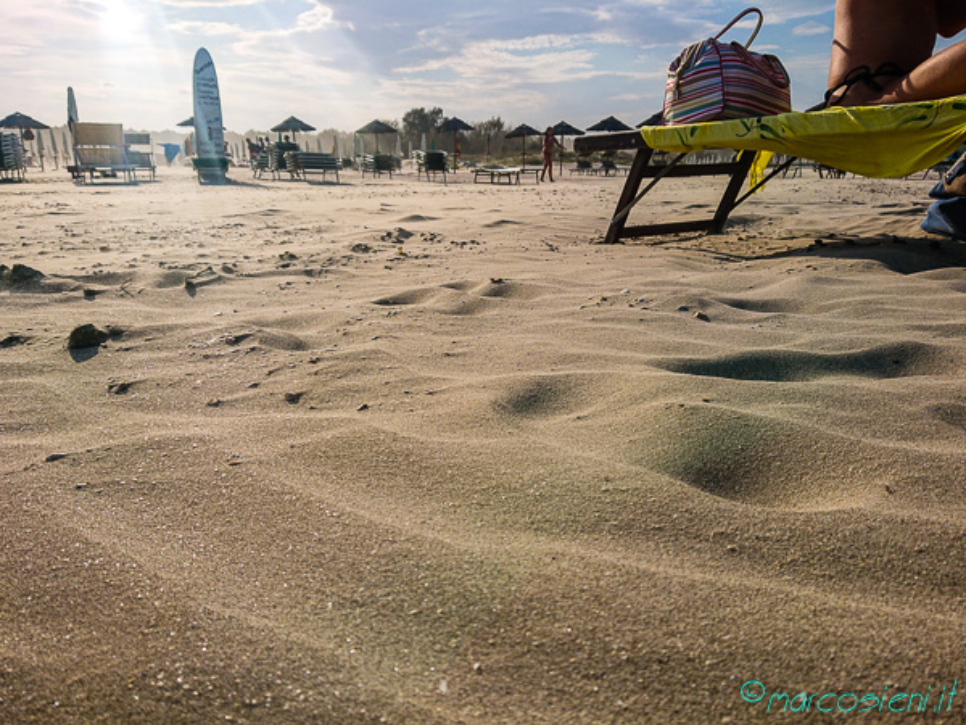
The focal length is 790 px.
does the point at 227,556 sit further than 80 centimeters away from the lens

yes

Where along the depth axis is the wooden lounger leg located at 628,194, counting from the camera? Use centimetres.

approx. 261.3 centimeters

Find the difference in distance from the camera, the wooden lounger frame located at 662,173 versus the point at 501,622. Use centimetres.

approx. 158.4 centimeters

